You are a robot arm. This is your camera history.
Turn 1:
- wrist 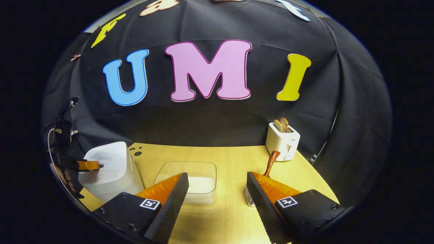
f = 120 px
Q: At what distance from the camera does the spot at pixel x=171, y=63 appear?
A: Around 16.2in
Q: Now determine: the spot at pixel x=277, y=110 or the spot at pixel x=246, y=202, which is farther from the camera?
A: The spot at pixel x=277, y=110
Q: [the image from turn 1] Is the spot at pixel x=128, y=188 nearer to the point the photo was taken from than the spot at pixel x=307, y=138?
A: Yes
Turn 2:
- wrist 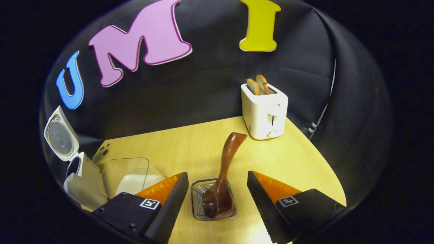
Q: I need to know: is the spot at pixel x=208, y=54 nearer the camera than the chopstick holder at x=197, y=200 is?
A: No
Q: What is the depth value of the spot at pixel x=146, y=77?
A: Around 12.8in
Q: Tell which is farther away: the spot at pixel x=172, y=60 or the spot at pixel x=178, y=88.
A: The spot at pixel x=178, y=88
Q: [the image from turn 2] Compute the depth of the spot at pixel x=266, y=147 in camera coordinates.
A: Around 14.5in
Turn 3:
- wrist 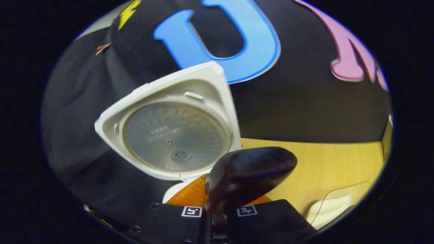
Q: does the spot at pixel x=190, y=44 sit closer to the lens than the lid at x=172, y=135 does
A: No
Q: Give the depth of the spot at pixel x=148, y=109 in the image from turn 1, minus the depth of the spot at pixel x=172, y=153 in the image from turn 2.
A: 4.8in
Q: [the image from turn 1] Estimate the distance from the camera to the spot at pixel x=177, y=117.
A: Around 22.6in
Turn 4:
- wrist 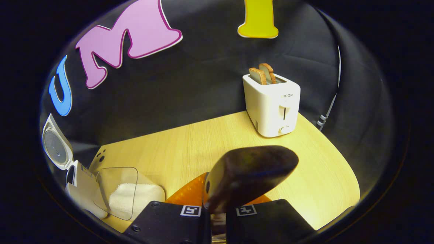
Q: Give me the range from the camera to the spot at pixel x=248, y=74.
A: Around 14.9in
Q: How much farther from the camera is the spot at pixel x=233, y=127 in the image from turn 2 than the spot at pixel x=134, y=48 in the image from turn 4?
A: 12.0in
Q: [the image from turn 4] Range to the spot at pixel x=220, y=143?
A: Around 14.4in
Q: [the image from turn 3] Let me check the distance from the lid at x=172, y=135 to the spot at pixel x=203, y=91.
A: Around 3.7in
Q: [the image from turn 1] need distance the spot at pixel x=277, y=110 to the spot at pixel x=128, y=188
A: Around 29.7in
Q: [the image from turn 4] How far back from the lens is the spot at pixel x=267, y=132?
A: Around 12.5in
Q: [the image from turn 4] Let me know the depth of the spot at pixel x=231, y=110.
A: Around 19.0in
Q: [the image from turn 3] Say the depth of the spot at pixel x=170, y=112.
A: Around 6.0in
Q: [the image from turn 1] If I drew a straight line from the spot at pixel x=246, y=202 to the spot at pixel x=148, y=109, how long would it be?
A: Around 25.0in
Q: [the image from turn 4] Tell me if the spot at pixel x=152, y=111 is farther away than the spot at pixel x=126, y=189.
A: Yes
